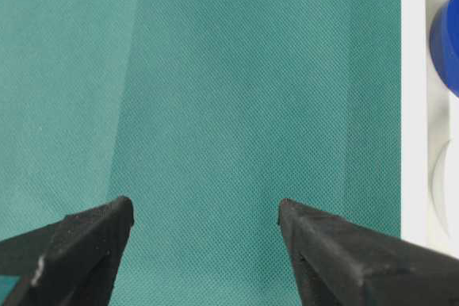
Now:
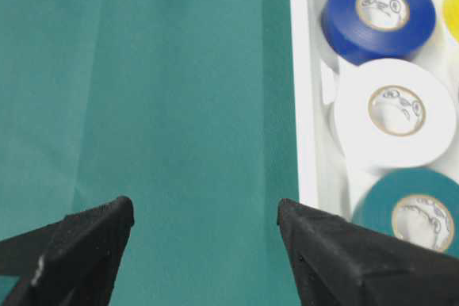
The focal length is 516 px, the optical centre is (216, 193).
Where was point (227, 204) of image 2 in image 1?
[293, 297]
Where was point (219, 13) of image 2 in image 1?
[295, 21]
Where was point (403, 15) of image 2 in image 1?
out of view
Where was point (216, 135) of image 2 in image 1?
[282, 199]
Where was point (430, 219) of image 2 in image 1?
out of view
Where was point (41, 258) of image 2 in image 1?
on the gripper
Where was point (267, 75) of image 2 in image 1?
[354, 115]
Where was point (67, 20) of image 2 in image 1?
[92, 23]
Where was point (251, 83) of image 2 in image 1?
[332, 126]
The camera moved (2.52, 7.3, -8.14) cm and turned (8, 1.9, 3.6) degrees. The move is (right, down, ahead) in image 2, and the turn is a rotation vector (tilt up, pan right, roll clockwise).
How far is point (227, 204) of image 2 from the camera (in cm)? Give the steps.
Same point in image 1: (293, 297)
Lens distortion: small
Without the rotation = (293, 297) rotated by (-8, -1.9, -3.6) degrees = (287, 369)
Disparity in y = 369 - 204 = 165 px
Pixels from centre = 369 - 193 = 176 px
Depth = (focal length * move down - pixels from centre * move ahead) / disparity = (516 * 7.3 - 176 * (-8.14)) / 165 = (3766.8 - (-1432.64)) / 165 = 5199.44 / 165 = 31.5 cm
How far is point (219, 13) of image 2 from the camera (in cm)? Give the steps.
Same point in image 1: (295, 21)
Lens distortion: small
Without the rotation = (295, 21) rotated by (-8, -1.9, -3.6) degrees = (267, 95)
Disparity in y = 95 - 13 = 82 px
Pixels from centre = 95 - 193 = -98 px
Depth = (focal length * move down - pixels from centre * move ahead) / disparity = (516 * 7.3 - (-98) * (-8.14)) / 82 = (3766.8 - 797.72) / 82 = 2969.08 / 82 = 36.2 cm
